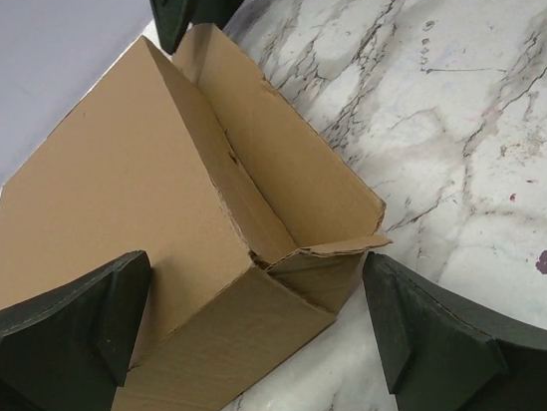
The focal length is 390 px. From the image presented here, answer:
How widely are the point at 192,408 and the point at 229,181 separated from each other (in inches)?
4.05

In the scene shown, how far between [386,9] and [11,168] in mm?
562

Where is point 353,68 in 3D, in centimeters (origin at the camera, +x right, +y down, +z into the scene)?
(5.0, -8.7, 24.8)

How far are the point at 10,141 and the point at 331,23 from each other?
1.631 feet

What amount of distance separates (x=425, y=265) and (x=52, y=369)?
0.135 meters

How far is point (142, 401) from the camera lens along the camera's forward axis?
153 millimetres

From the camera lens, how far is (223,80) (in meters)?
0.277

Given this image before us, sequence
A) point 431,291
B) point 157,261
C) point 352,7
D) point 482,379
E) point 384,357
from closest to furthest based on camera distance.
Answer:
point 482,379, point 431,291, point 384,357, point 157,261, point 352,7

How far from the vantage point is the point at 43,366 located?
81mm

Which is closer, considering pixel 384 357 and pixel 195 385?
pixel 384 357

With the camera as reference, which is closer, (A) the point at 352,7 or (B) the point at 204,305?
(B) the point at 204,305

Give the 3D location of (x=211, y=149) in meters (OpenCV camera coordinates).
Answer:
(-0.031, -0.029, 0.199)

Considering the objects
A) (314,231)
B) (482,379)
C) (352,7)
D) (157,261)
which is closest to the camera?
(482,379)

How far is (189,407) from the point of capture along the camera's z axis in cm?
16.9

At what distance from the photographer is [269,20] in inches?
13.57

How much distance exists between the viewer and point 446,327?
81 millimetres

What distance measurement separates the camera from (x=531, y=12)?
0.193 metres

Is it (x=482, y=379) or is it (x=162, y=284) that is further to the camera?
(x=162, y=284)

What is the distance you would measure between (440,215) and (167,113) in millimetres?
141

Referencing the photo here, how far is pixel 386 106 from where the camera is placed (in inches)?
8.52

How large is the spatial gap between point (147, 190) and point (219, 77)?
0.440 ft

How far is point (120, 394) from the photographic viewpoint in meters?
0.144

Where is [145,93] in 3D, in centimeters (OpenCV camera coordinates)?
(-7.4, -6.5, 22.8)
